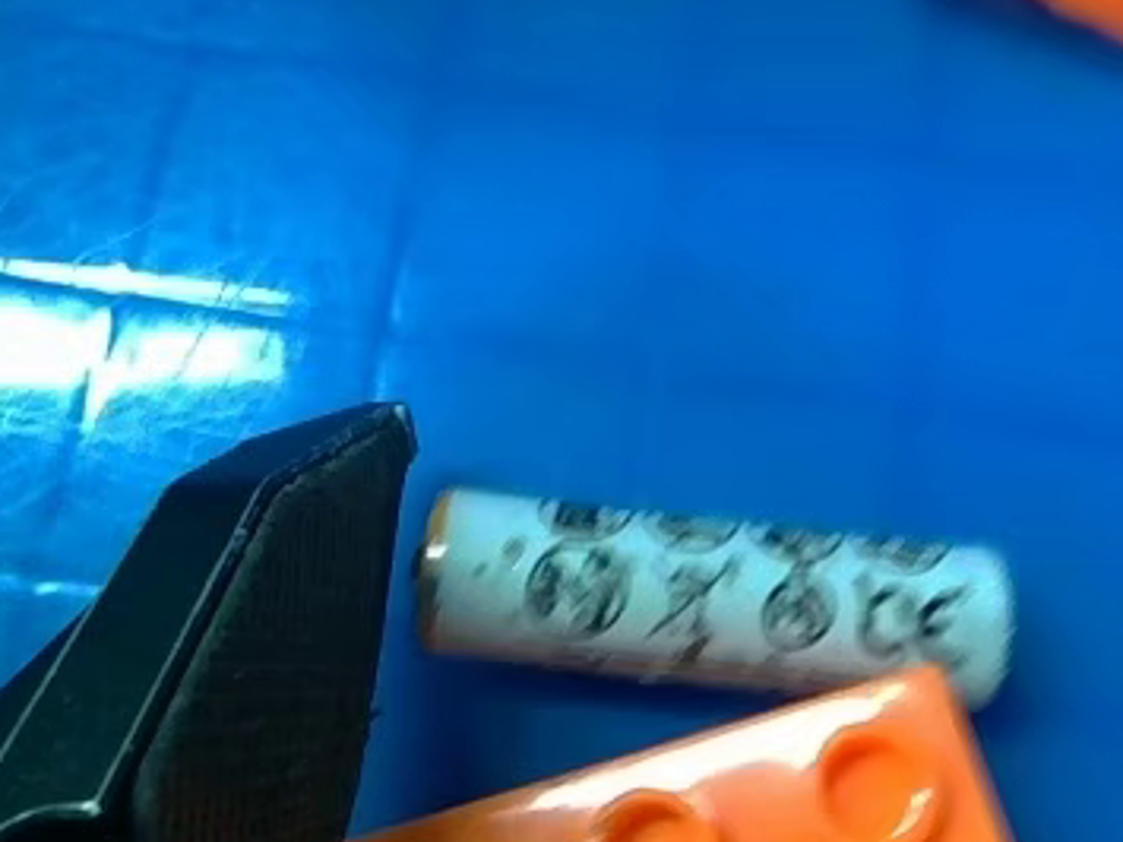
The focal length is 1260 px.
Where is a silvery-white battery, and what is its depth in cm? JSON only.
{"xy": [526, 580], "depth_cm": 9.8}
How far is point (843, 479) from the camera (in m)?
0.112
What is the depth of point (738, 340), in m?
0.116
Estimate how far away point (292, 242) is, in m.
0.115
